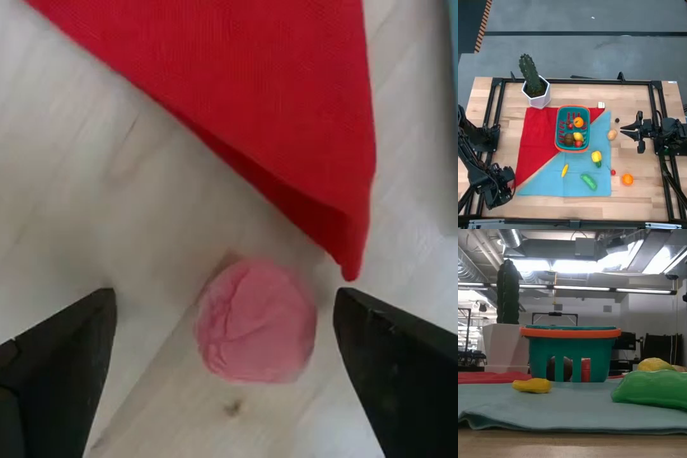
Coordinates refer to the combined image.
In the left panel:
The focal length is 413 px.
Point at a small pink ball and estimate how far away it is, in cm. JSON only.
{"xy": [255, 321], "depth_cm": 9.3}
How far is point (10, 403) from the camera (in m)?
0.06
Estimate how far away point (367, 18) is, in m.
0.09
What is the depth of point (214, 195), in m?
0.10
